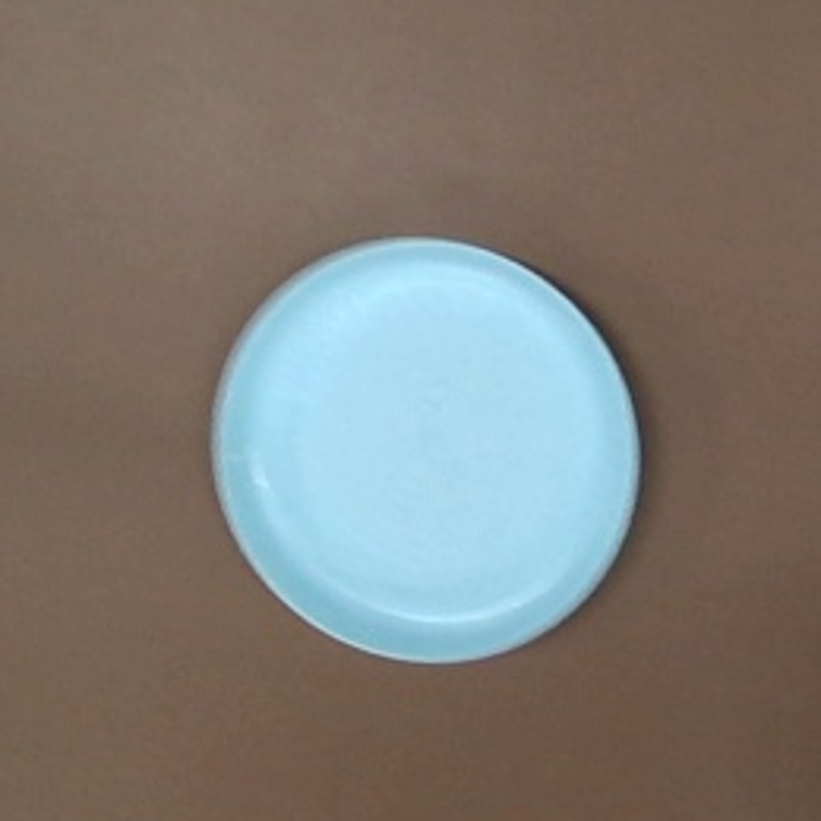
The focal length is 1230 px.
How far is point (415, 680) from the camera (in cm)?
57.2
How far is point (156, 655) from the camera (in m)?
0.581
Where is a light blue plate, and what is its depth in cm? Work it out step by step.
Location: (424, 434)
Endpoints: (213, 451), (636, 451)
Span in pixels = 636 − 213 = 423 px
Physical span ≈ 18.8 cm
Distance = focal length × physical span / span in pixels = 1230 × 18.8 / 423 = 54.7 cm
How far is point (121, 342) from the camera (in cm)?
55.8
